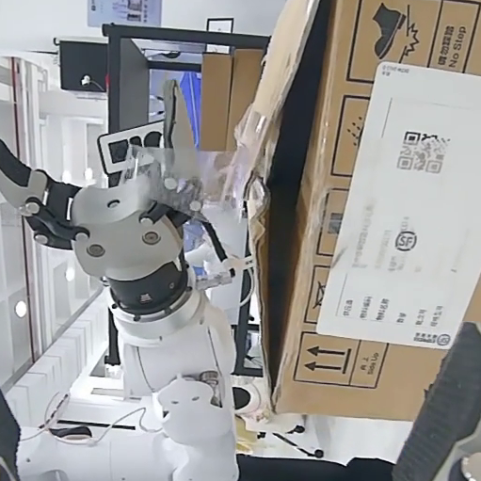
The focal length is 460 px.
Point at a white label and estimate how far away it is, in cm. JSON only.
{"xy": [436, 214], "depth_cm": 22.3}
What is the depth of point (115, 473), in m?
0.62
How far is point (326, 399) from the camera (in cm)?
27.4
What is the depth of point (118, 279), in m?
0.32
